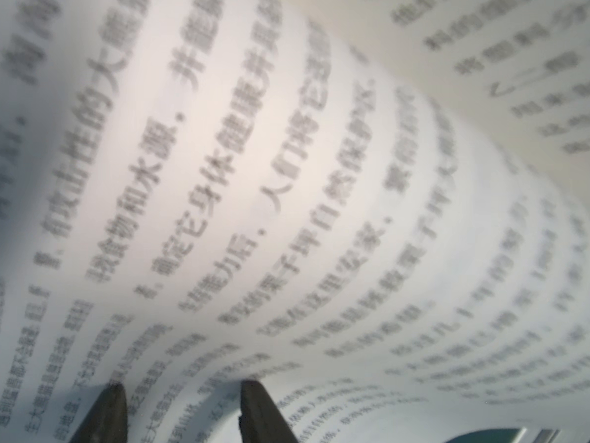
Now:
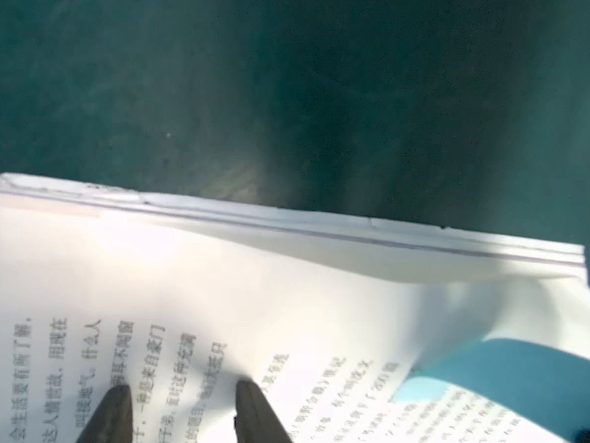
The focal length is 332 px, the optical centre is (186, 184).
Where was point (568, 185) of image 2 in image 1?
out of view
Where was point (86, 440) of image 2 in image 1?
on the gripper
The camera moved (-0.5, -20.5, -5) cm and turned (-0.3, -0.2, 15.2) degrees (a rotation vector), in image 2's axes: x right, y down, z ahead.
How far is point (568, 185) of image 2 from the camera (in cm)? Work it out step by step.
In image 1: out of view, so can't triangulate
Depth: about 11.4 cm
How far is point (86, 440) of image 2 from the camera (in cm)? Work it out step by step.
In image 1: it moves with the camera, so can't triangulate
Depth: about 6.8 cm
